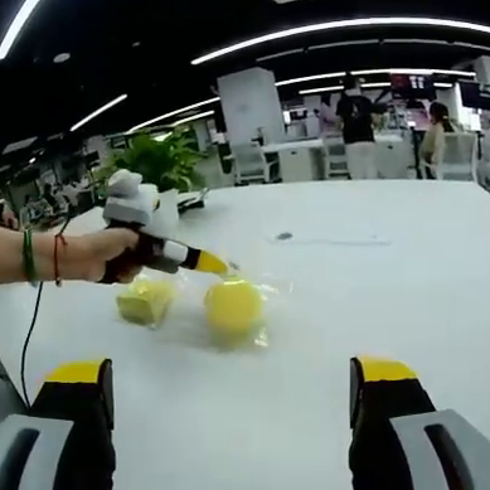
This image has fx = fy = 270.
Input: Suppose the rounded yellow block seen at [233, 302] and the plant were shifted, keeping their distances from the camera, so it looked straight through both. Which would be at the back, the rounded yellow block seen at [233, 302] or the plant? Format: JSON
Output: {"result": "the plant"}
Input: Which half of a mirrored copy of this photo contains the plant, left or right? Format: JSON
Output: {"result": "right"}
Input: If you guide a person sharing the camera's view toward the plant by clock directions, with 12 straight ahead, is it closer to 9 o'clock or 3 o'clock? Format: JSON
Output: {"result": "9 o'clock"}
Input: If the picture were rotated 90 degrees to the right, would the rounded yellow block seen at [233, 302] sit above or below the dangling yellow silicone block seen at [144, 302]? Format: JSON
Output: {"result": "below"}
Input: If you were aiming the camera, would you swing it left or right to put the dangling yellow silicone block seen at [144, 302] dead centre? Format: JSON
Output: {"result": "left"}
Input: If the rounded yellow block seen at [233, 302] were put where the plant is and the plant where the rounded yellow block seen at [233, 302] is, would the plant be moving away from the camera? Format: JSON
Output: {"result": "no"}
